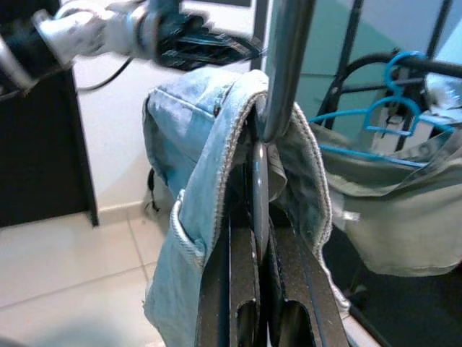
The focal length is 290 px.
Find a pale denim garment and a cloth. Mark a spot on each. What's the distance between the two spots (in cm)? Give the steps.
Pale denim garment: at (196, 113), depth: about 13.7 cm
Cloth: at (398, 213), depth: about 50.8 cm
Offset in the image plane: about 33.1 cm
Depth offset = 50.8 - 13.7 = 37.1 cm
Total distance = sqrt(offset in the image plane^2 + depth offset^2) = sqrt(33.1^2 + 37.1^2) = 49.7 cm
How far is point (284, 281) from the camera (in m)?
0.065
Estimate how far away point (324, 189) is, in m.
0.097
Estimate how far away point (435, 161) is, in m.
0.478
